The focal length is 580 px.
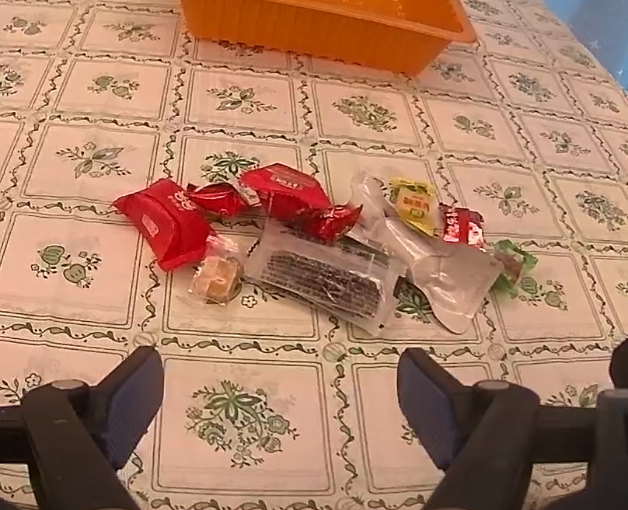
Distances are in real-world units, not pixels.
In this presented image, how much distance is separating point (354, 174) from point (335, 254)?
10.2 cm

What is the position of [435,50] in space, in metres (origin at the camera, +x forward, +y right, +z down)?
(0.476, 0.108, -0.177)

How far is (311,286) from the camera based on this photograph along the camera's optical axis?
0.320m

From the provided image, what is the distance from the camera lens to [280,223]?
34.3 cm

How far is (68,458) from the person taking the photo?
7.3 centimetres

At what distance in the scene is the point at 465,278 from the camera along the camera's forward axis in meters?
0.349

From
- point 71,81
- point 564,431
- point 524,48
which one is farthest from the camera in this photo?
point 524,48

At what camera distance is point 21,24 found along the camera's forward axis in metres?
0.452

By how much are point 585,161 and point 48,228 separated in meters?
0.456

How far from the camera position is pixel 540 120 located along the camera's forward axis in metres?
0.525

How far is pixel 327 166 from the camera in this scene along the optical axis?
1.354 ft

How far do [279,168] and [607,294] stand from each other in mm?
257

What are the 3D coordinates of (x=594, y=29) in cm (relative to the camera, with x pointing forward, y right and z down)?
(98.5, 56.1, -43.2)

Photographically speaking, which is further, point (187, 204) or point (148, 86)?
point (148, 86)

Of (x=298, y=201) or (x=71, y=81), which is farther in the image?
(x=71, y=81)

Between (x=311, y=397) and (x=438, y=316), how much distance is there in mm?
97

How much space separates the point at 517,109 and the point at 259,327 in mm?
361

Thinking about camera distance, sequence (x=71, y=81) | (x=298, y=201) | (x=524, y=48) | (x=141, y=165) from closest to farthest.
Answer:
(x=298, y=201) → (x=141, y=165) → (x=71, y=81) → (x=524, y=48)

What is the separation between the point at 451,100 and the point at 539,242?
17.1 centimetres

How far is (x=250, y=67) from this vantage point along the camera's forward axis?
475 mm

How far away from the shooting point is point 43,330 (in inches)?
11.12

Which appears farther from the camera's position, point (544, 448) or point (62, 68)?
point (62, 68)

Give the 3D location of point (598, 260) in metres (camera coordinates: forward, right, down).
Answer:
(0.412, 0.221, 0.007)
